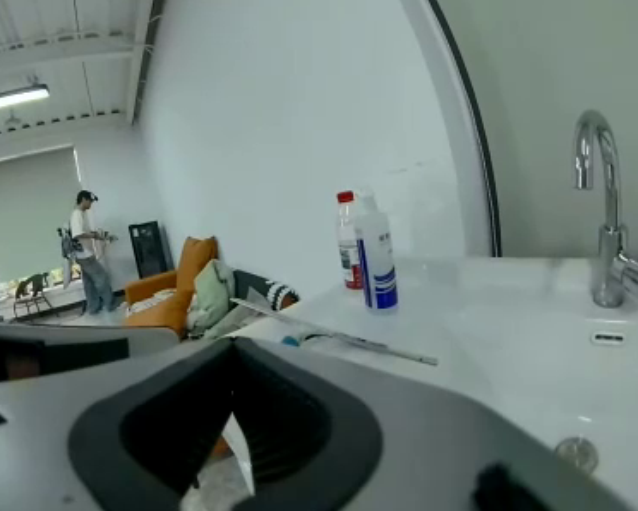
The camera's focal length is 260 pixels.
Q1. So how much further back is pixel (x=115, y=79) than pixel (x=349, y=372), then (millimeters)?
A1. 1936 millimetres

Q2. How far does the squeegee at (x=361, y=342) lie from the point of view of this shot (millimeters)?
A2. 405 millimetres

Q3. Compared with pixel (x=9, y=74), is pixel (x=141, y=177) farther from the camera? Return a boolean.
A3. true

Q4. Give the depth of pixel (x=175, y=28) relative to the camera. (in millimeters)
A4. 1168 millimetres

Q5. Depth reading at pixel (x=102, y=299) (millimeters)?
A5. 2558 millimetres

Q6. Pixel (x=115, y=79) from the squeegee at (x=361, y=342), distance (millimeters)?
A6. 3689 millimetres

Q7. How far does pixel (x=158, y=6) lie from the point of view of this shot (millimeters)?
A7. 1220 millimetres

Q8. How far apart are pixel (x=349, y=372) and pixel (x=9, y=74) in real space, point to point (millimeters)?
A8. 3253 millimetres

